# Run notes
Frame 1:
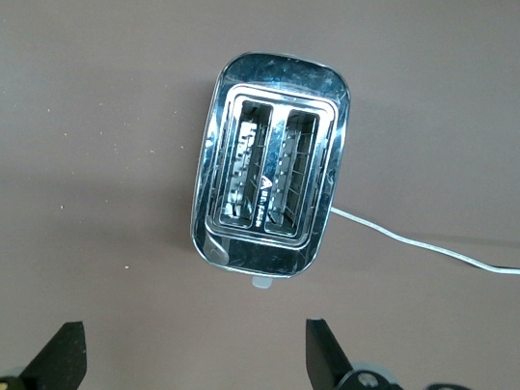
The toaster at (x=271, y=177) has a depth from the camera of 41.6 cm.
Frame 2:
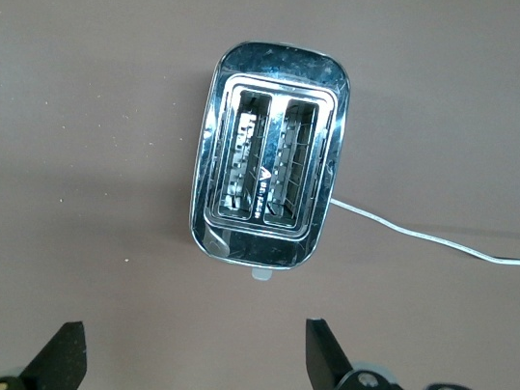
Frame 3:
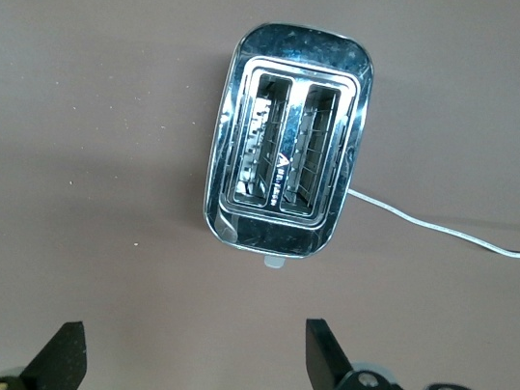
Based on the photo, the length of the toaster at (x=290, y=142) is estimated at 24.2 cm.
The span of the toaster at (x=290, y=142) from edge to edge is 15.5 cm.
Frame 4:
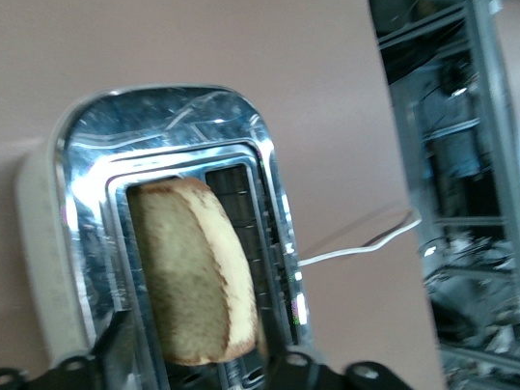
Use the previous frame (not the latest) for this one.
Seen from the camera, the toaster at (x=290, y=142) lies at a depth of 39.9 cm.
